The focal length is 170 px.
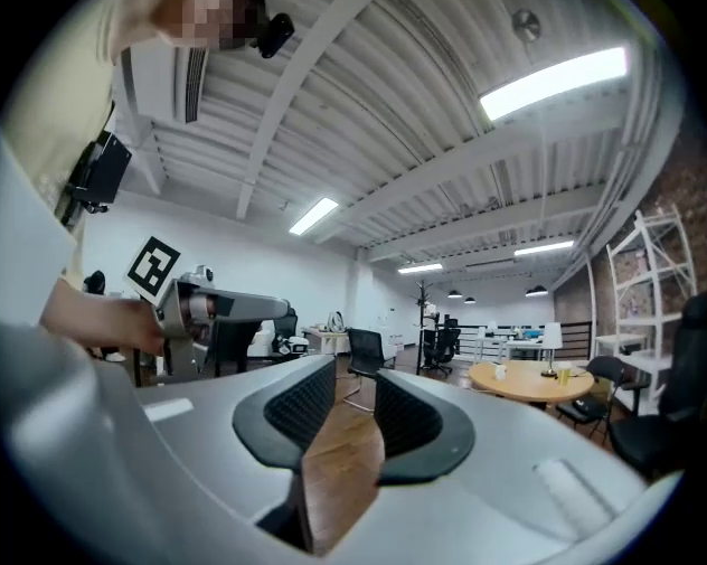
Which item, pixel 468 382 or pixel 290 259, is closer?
pixel 468 382

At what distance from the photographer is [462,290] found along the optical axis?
16.265 ft

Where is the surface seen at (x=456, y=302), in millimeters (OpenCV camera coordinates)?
(3421, 687, 5062)

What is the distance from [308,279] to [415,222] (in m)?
2.56

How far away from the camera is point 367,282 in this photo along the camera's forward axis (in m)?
4.54

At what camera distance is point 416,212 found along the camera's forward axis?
2.72 m

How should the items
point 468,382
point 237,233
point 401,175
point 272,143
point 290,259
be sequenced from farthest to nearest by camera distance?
point 290,259 → point 237,233 → point 468,382 → point 401,175 → point 272,143

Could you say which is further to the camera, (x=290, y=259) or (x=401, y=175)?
(x=290, y=259)

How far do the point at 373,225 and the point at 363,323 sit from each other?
245.7 cm

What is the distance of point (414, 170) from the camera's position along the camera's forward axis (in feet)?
5.81

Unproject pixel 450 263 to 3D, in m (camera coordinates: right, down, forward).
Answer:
(2.904, -0.557, 4.631)

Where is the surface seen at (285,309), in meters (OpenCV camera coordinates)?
(-0.075, 0.030, 0.179)

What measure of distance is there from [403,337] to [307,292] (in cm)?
368.3

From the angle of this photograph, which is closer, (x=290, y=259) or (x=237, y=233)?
(x=237, y=233)

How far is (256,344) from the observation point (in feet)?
9.37

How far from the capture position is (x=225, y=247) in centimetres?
263.5

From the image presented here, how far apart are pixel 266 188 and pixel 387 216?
215.9 centimetres

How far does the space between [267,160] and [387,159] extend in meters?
1.54

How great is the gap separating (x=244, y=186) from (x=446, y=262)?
5218 mm

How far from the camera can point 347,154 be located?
67.21 inches

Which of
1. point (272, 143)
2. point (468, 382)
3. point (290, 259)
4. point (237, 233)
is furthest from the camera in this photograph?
point (290, 259)

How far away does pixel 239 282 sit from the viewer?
280.2 cm

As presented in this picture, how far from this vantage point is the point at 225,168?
1827 millimetres
